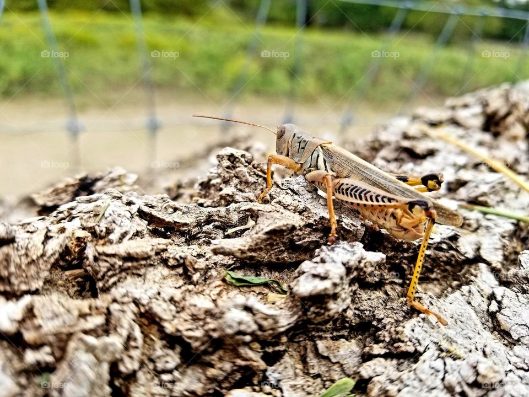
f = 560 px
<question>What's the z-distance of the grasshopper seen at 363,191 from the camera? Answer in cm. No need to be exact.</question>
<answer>10 cm</answer>
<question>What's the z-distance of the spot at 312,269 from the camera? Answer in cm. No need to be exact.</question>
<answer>8 cm</answer>
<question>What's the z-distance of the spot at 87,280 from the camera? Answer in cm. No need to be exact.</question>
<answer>8 cm</answer>
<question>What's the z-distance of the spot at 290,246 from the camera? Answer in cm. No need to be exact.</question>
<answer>9 cm</answer>
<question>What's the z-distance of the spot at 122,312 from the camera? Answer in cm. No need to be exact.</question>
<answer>8 cm</answer>
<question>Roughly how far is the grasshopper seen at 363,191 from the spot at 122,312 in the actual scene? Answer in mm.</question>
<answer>44 mm</answer>
